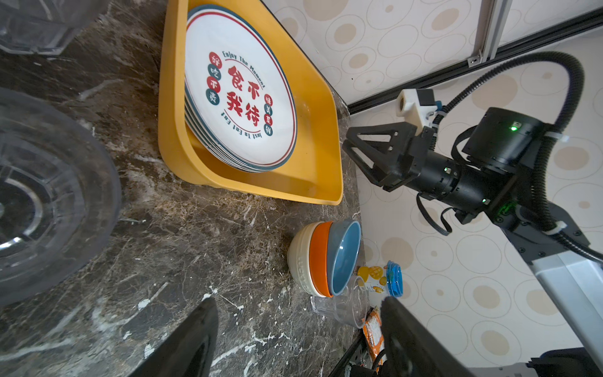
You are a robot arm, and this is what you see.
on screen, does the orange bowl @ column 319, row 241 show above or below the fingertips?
above
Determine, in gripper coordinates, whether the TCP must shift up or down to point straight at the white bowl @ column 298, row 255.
down
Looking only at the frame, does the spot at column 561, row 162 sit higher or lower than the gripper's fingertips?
higher
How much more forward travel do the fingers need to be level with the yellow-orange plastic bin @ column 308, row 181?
14.4 inches
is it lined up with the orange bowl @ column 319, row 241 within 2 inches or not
no
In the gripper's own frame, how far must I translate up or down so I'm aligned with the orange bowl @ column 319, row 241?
down 4.9 inches
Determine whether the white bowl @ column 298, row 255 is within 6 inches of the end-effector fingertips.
no
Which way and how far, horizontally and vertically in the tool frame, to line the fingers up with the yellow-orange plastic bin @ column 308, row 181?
right 1.1 inches / down 4.3 inches
